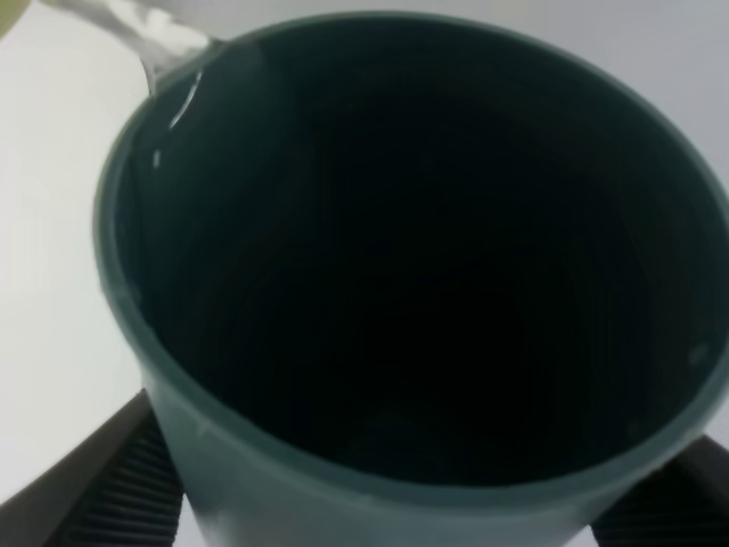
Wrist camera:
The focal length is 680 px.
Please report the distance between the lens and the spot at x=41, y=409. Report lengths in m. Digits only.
0.26

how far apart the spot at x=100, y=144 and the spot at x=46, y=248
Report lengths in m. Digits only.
0.04

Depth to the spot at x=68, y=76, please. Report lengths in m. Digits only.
0.23

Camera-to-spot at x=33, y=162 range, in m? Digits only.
0.22

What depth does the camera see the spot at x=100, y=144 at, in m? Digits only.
0.25

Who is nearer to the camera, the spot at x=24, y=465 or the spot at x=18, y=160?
spot at x=18, y=160

